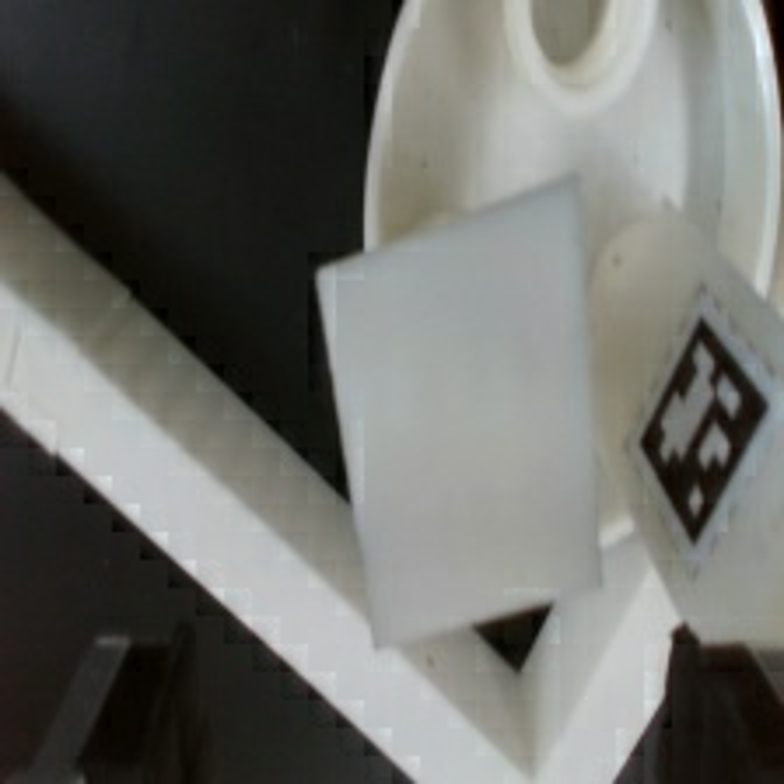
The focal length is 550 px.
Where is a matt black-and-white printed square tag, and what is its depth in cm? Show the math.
Position in the image: (705, 428)
Endpoints: (648, 407), (756, 457)
Size in the image = √((756 - 648)² + (457 - 407)²) = 119 px
Real size ≈ 2.4 cm
Distance from the camera = focal length × real size / size in the image = 550 × 2.4 / 119 = 11.1 cm
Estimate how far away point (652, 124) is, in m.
0.152
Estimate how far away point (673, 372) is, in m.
0.121
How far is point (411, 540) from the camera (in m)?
0.082
